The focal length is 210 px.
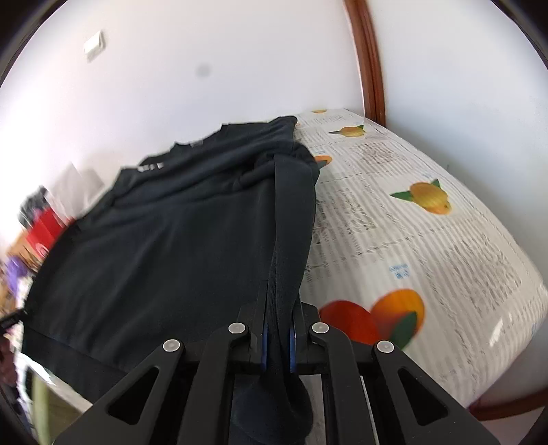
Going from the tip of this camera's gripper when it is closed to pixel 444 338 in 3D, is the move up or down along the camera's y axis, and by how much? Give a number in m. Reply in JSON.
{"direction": "down", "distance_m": 0.032}

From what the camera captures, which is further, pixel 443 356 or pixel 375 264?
pixel 375 264

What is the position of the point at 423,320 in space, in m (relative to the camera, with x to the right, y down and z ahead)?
(0.101, 0.058, 0.115)

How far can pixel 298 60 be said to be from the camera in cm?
43.2

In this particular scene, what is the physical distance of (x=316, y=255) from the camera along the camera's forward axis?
0.578ft

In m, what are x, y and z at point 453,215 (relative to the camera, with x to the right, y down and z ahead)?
(0.184, -0.024, 0.166)

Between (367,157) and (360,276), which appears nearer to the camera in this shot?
(360,276)

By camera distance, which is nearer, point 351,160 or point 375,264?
point 375,264

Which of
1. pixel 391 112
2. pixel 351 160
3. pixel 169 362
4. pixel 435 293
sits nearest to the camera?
pixel 169 362

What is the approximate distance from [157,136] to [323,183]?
593 mm

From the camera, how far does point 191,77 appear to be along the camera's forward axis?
435mm

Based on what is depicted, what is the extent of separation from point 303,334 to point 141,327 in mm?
147

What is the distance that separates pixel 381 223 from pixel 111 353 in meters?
0.276

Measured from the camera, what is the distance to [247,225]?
0.201 metres

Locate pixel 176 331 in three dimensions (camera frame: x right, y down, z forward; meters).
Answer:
(-0.079, 0.073, 0.141)

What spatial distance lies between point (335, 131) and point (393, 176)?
20.0cm

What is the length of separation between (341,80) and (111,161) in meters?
0.819

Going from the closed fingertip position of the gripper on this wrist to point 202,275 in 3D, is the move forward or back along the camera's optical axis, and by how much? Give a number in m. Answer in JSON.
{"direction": "forward", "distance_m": 0.046}

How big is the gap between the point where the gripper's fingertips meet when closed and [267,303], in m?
0.032

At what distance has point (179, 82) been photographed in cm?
43.9

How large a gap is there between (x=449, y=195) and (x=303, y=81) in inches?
19.96

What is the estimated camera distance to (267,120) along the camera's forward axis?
0.560 metres

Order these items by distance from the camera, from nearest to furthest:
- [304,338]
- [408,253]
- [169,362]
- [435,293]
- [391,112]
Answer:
[169,362], [304,338], [435,293], [408,253], [391,112]

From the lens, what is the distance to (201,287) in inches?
6.57

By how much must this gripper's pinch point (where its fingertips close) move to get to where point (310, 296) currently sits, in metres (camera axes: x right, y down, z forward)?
(0.023, 0.007, 0.023)

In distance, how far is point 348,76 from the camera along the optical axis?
464 millimetres

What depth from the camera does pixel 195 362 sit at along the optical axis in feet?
0.204
